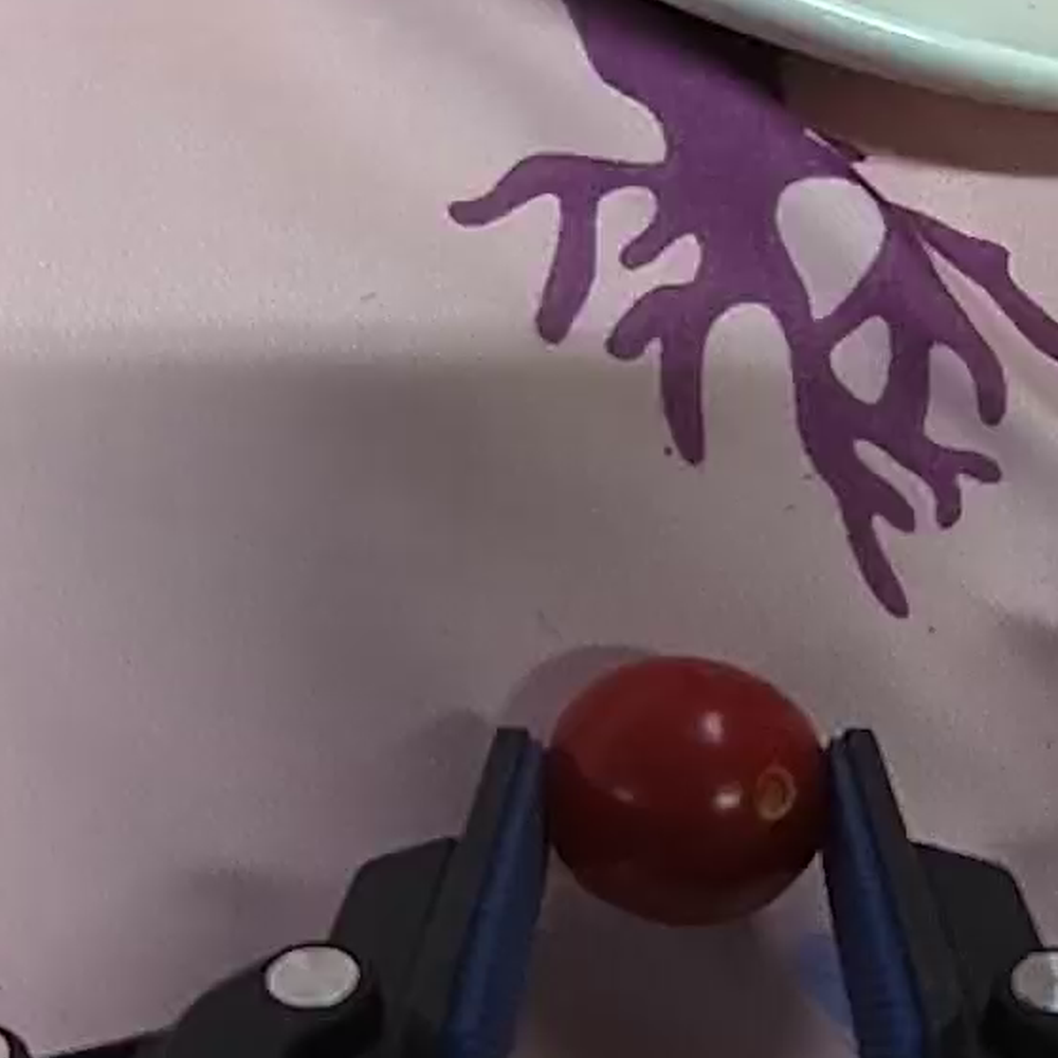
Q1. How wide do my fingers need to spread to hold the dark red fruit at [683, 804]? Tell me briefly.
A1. The dark red fruit at [683, 804] is approximately 2.8 cm in width.

